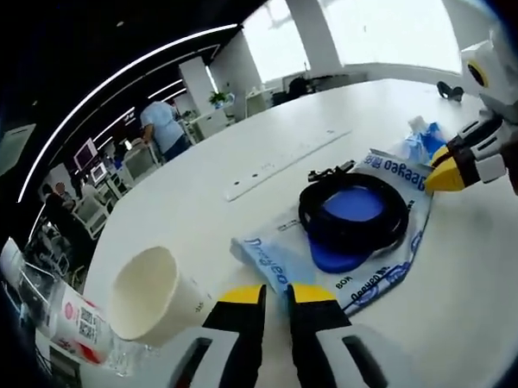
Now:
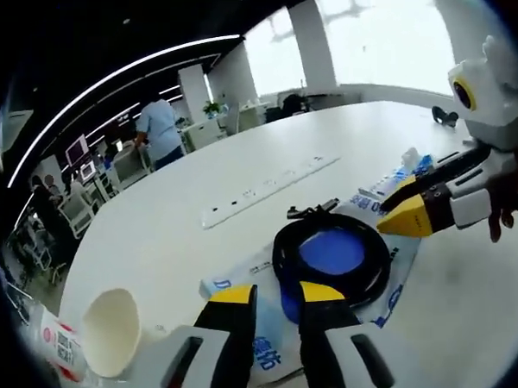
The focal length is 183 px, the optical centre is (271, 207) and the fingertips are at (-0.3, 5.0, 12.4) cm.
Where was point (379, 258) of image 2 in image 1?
[397, 208]
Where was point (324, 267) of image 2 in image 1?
[348, 217]
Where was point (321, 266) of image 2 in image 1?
[345, 216]
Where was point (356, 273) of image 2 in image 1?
[378, 220]
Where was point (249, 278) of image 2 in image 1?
[278, 235]
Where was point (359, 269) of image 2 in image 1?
[381, 216]
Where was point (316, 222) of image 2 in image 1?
[336, 183]
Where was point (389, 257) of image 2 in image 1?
[407, 208]
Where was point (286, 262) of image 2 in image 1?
[312, 218]
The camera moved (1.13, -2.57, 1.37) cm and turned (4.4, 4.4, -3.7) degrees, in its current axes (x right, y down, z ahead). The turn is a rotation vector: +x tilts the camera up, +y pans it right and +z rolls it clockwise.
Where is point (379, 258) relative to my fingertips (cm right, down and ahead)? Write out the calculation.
Match in image 1: (397, 208)
Lens distortion: too large to triangulate
Estimated depth ≈ 13.6 cm
Right of the camera ≈ 9.5 cm
Down from the camera ≈ 4.5 cm
From the fingertips = (right, down, depth) - fingertips = (9.5, 4.5, 13.6) - (-0.3, 5.0, 12.4) = (9.8, -0.5, 1.2) cm
Would the fingertips close on that exact spot? no
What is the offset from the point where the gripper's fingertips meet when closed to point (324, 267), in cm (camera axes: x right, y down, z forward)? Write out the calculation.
Match in image 1: (348, 217)
Lens distortion: too large to triangulate
Estimated depth ≈ 14.9 cm
Right of the camera ≈ 4.6 cm
Down from the camera ≈ 5.3 cm
From the fingertips = (right, down, depth) - fingertips = (4.6, 5.3, 14.9) - (-0.3, 5.0, 12.4) = (4.9, 0.3, 2.5) cm
Would the fingertips close on that exact spot? no
